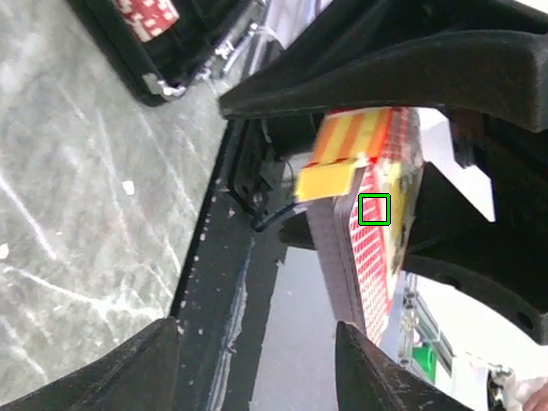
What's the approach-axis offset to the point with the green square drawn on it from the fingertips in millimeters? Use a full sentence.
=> Along the tool axis, the point with the green square drawn on it sits beyond the tool tip by 24 mm.
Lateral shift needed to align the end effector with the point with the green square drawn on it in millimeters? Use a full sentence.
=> Compared with the fingertips, the point with the green square drawn on it sits off to the side by 33 mm to the right.
